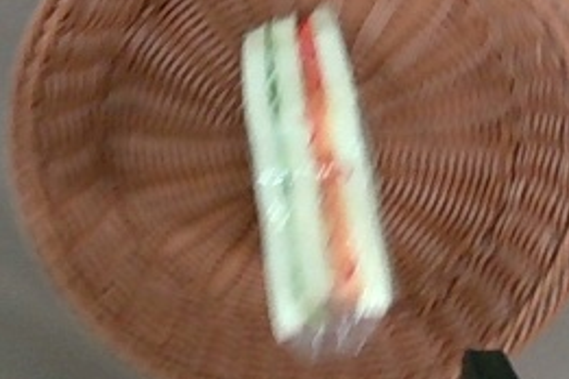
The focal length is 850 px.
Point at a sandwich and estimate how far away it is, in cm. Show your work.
Position in the image: (315, 175)
Opposite edges: (255, 190), (374, 175)
Size in pixels = √((374 − 255)² + (190 − 175)²) = 120 px
True size ≈ 5.5 cm
Depth = focal length × true size ÷ size in pixels = 850 × 5.5 ÷ 120 = 39.0 cm
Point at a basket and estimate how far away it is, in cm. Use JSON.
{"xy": [123, 275], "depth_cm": 46.0}
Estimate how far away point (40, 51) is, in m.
0.405
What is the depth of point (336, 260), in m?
0.358
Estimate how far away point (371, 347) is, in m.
0.463
